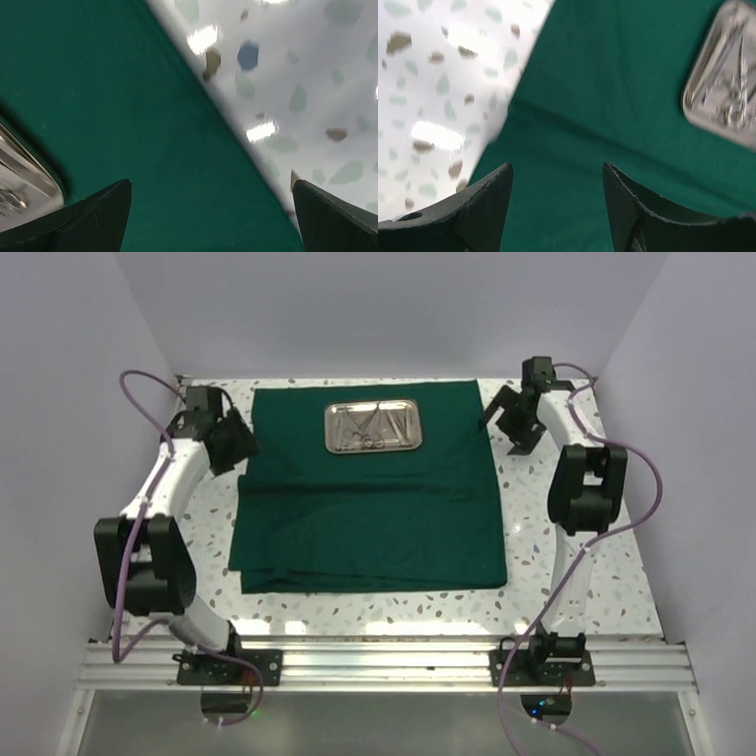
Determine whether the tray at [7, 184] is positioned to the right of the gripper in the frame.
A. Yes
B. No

B.

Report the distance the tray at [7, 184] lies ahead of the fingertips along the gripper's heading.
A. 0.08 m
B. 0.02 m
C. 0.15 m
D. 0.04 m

A.

